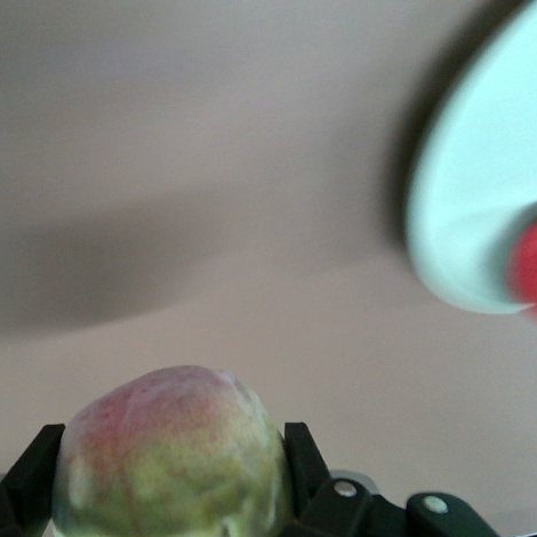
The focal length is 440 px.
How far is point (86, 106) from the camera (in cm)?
20.9
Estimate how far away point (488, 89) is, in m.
0.225
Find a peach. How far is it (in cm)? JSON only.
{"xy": [173, 462], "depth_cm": 12.5}
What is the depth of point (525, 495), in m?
0.571
